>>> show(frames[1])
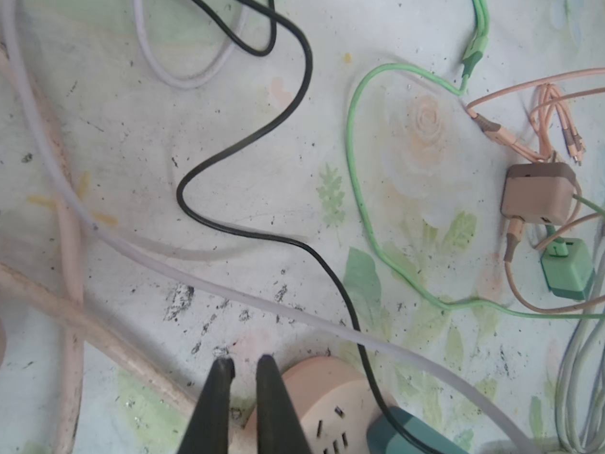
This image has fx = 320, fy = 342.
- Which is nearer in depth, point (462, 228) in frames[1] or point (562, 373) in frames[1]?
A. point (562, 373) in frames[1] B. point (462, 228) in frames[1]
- B
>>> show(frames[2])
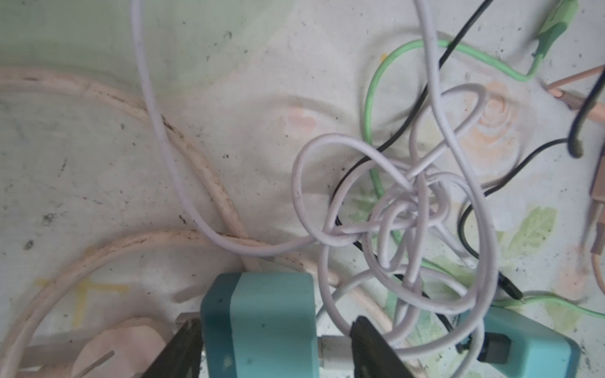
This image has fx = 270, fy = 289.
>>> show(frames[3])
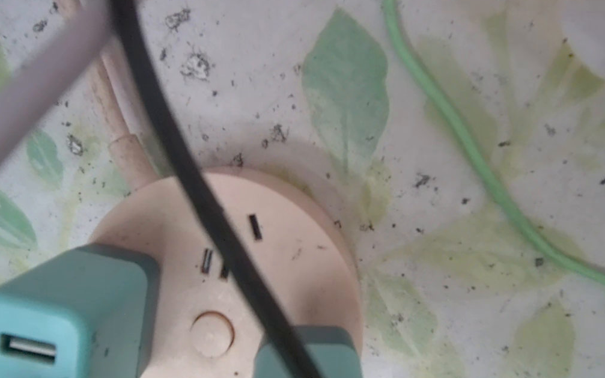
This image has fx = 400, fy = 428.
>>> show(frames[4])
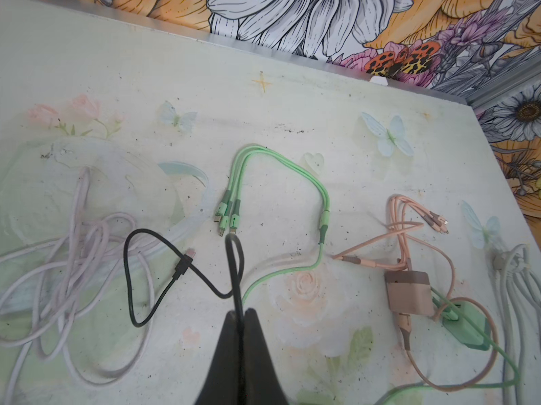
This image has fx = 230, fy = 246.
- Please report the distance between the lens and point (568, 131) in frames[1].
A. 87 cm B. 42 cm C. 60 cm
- B
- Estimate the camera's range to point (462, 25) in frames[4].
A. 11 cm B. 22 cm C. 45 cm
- C
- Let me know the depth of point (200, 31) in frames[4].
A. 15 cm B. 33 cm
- B
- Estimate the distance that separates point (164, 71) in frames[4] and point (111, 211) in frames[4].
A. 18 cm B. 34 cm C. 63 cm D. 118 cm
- A
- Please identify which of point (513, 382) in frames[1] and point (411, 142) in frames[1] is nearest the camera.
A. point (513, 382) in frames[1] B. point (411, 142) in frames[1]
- B
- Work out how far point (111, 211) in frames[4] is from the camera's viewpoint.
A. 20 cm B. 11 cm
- A
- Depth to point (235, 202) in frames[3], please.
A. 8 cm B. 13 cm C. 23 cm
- B
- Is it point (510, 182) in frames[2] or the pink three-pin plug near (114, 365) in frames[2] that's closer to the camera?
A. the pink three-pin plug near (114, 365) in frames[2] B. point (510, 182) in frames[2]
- A
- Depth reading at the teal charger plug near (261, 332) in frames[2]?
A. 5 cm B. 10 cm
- B
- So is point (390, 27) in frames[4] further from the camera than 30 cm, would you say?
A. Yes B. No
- A
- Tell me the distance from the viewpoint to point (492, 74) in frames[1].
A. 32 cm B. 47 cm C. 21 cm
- A
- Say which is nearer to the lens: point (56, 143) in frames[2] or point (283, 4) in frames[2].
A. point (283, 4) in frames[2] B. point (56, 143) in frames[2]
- B
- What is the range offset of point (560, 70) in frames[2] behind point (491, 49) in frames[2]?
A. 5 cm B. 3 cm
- B
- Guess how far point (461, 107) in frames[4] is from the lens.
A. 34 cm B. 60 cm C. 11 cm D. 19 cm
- B
